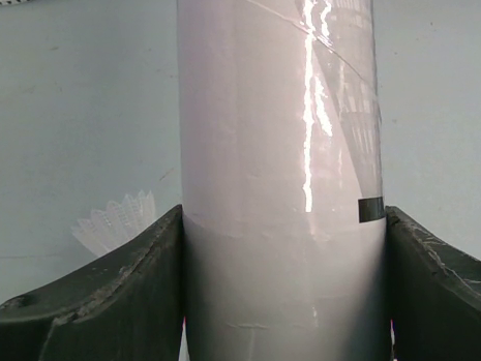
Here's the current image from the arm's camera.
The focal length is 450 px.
<question>Does shifting the gripper rightward move it toward the white shuttlecock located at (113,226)?
A: Yes B: No</question>
<answer>B</answer>
<question>If the robot picked up the white shuttlecock and carried it to the long white tube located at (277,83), would that object end up farther from the camera or closer to it than where it started?
A: closer B: farther</question>
<answer>A</answer>
<question>which direction does the long white tube need to be dragged to reach the white shuttlecock, right or left?
A: right B: left</question>
<answer>B</answer>
<question>In this photo, would you say the long white tube is down or up from the white shuttlecock?
A: up B: down</question>
<answer>A</answer>
